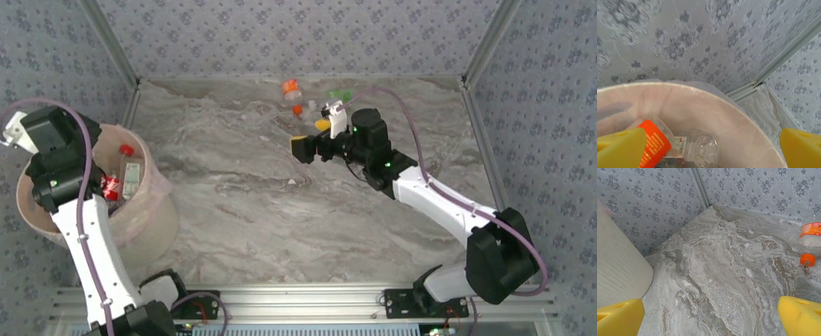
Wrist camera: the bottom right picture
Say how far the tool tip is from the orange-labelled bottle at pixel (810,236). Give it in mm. Distance is 358 millimeters.
